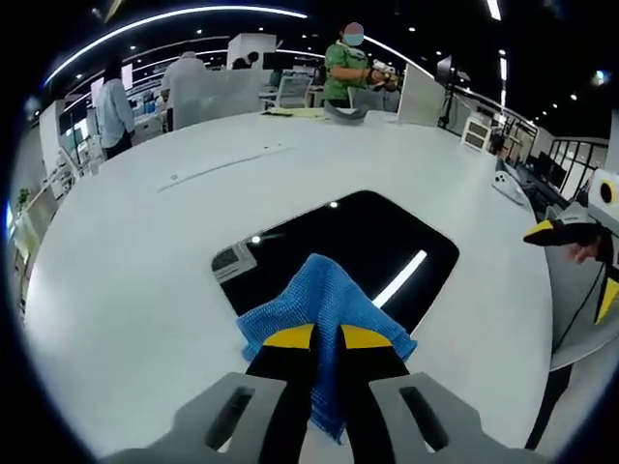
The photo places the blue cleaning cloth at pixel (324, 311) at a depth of 0.124m.
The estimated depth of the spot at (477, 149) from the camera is 0.947m.
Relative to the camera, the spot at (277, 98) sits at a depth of 2.146m.
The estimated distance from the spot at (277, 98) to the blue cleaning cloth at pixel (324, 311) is 2.778m.
